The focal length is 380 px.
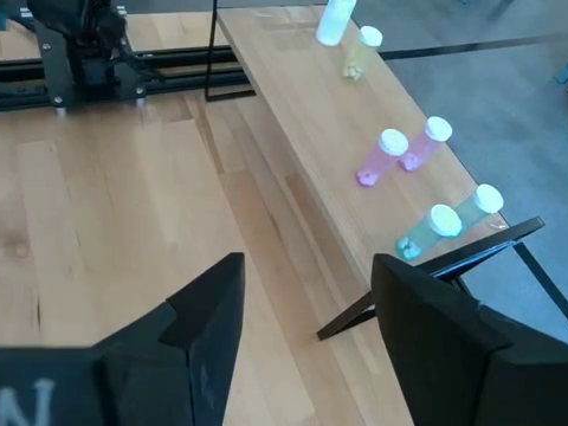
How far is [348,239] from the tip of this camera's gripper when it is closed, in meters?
0.256

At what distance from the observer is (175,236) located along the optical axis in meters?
0.472

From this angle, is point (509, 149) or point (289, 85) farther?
point (509, 149)

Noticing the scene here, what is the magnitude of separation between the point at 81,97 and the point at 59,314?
295 millimetres

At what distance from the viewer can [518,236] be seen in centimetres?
37.1

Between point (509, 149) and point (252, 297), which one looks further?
point (509, 149)

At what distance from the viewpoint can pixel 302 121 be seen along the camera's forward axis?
1.391 ft

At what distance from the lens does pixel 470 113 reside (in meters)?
2.259

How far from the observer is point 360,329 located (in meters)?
0.477

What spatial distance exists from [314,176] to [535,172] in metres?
2.231

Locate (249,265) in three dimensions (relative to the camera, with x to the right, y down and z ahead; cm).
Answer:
(-4.4, 6.6, 47.8)

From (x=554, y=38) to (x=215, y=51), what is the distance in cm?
349.0

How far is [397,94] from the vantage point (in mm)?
492

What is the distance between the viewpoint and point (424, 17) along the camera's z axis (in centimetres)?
270.0

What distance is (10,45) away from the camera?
0.552 meters

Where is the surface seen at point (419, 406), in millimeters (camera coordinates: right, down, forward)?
(29, 41, 82)

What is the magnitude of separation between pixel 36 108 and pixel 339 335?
504 millimetres

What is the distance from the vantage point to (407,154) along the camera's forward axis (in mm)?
419

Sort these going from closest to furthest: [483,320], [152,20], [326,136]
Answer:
[483,320]
[326,136]
[152,20]

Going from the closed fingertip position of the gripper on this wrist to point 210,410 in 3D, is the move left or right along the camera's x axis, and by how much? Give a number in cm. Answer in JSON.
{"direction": "left", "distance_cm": 2.2}

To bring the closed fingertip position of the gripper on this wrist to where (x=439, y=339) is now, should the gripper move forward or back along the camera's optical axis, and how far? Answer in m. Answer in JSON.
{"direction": "back", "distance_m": 0.036}

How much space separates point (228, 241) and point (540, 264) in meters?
1.846

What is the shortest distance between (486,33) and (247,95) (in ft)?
9.548

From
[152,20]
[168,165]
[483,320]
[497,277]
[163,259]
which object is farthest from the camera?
[497,277]

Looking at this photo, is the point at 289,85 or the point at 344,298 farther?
the point at 344,298

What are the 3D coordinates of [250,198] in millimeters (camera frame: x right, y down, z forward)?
(-47, -21, 529)

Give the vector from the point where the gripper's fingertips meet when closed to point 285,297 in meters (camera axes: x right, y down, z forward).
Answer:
(-0.005, 0.086, 0.361)
